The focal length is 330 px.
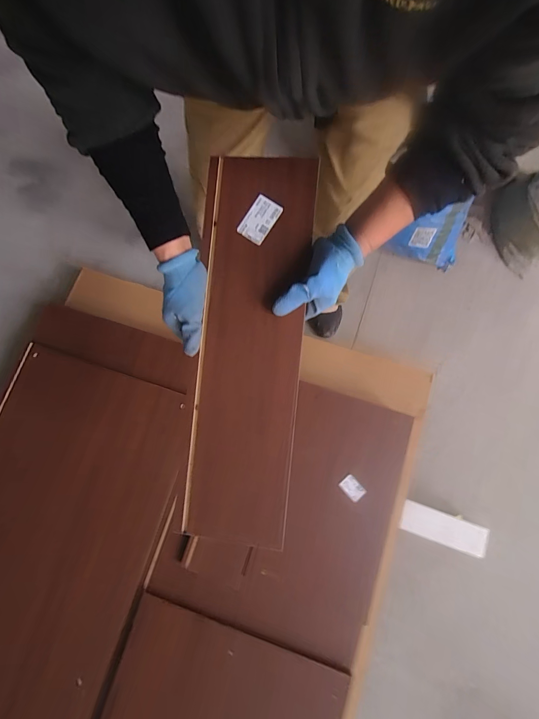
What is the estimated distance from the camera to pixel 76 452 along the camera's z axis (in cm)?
89.9

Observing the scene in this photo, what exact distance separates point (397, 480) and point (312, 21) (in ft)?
3.025

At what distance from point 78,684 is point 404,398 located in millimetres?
1144

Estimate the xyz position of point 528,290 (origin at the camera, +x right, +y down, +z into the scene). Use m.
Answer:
(0.931, -0.251, 1.188)

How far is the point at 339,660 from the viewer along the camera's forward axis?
2.746ft

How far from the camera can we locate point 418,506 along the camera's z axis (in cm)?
105.3

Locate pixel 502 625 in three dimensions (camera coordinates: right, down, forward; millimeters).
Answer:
(786, 899, 1143)

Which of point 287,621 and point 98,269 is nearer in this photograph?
point 287,621

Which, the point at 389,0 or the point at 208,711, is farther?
the point at 208,711

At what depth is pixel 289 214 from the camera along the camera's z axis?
1.487 ft

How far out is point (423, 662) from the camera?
43.23 inches

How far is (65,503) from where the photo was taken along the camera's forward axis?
86.6 centimetres

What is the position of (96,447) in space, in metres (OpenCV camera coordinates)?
(-0.480, 0.241, 0.901)

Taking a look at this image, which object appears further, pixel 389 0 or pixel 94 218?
pixel 94 218

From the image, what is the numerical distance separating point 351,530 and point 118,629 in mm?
661

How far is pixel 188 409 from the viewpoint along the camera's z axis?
0.946 m

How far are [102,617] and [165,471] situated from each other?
38.1 centimetres

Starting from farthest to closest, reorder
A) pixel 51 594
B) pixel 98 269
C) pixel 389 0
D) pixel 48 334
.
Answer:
pixel 98 269 > pixel 48 334 > pixel 51 594 > pixel 389 0

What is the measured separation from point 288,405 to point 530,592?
4.463 feet

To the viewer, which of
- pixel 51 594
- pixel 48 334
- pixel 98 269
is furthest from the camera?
pixel 98 269

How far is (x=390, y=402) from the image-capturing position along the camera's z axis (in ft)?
3.330

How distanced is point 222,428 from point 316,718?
0.847 meters

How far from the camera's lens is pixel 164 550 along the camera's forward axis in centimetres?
89.5
